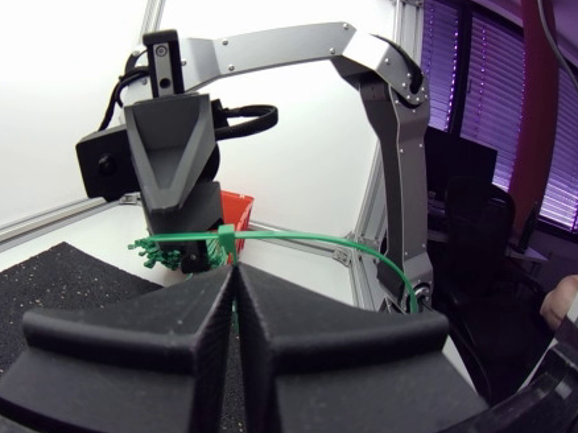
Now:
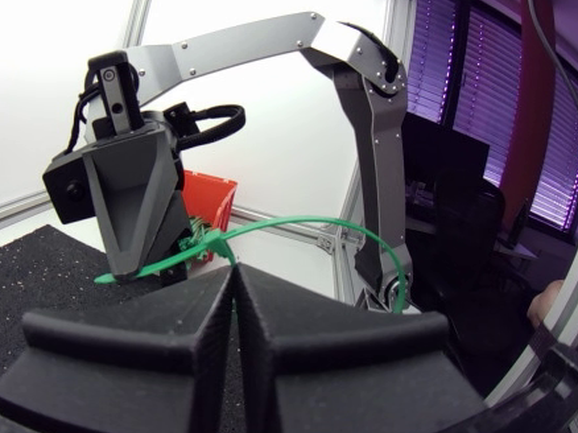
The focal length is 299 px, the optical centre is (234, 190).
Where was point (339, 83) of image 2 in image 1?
[366, 95]
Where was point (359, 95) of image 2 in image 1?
[385, 106]
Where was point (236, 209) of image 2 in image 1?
[253, 224]
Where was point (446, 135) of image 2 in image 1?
[454, 142]
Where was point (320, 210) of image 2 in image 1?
[333, 225]
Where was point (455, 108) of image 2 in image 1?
[462, 115]
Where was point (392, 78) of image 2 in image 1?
[416, 90]
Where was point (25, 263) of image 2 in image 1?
[43, 281]
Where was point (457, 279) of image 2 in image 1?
[470, 285]
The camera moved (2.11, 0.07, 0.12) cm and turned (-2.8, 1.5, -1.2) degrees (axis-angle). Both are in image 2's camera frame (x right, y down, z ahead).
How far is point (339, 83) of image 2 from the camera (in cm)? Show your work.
In image 1: (366, 95)
Lens distortion: too large to triangulate
Estimated depth ≈ 28.7 cm
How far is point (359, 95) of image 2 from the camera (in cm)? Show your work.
In image 1: (385, 106)
Lens distortion: too large to triangulate
Estimated depth ≈ 27.0 cm
